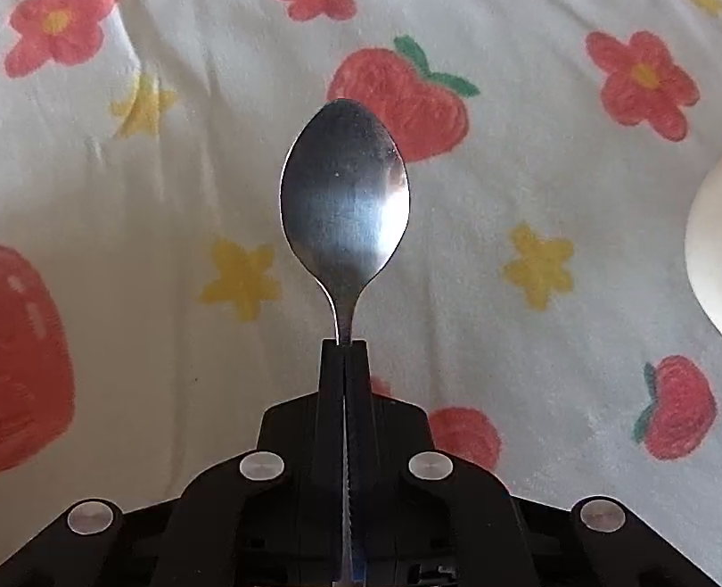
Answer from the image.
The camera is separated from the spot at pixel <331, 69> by 18cm.
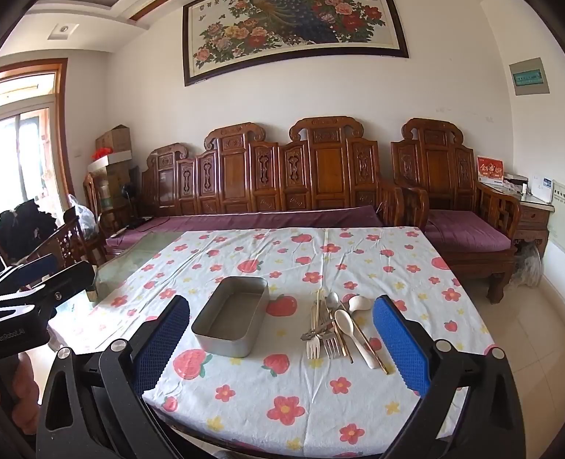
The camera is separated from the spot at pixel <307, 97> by 142cm.
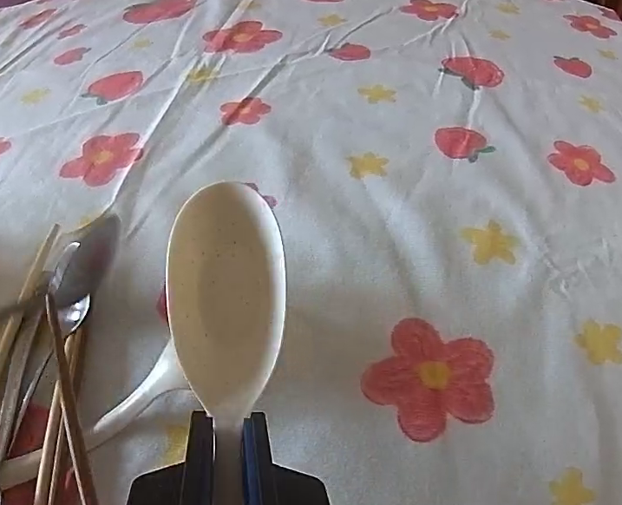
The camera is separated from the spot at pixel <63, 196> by 30cm.
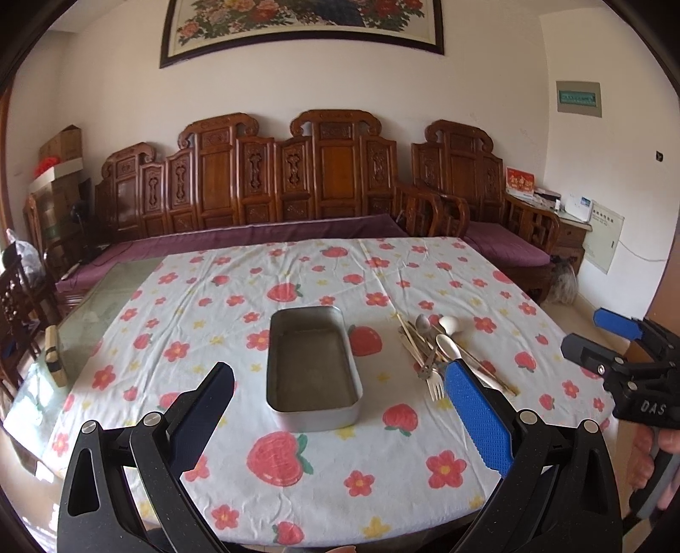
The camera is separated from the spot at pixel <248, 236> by 121cm.
